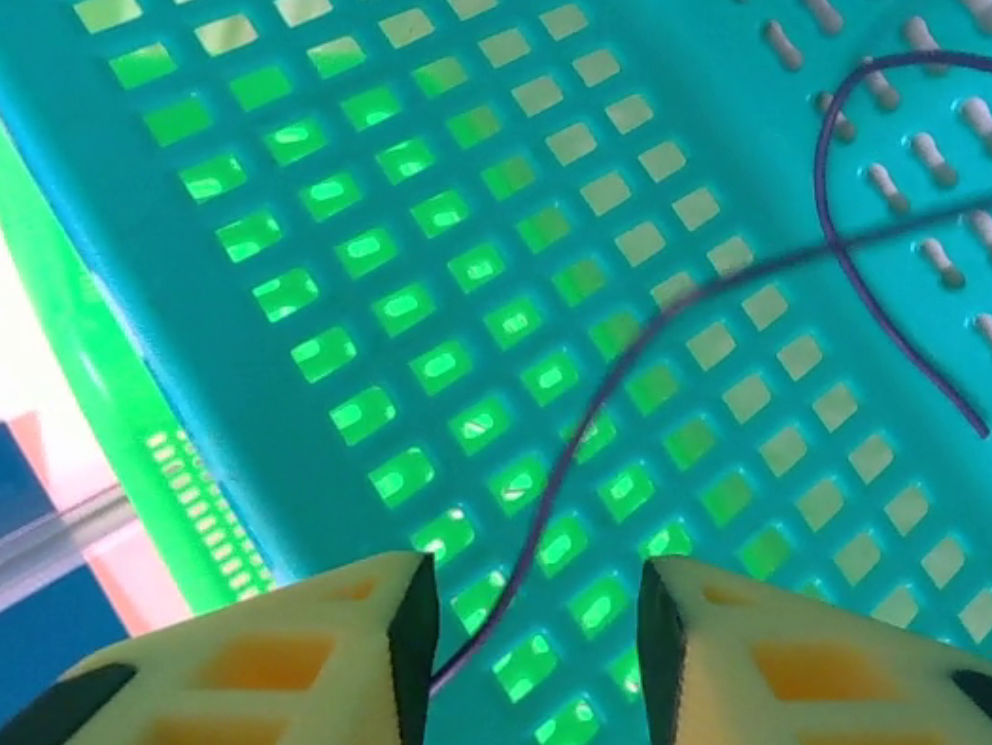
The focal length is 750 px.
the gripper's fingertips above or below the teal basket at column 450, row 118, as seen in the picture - below
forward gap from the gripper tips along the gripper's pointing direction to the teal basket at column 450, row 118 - 0.055 m
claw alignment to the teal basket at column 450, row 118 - left 0.015 m; up 0.047 m
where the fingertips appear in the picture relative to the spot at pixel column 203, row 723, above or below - above
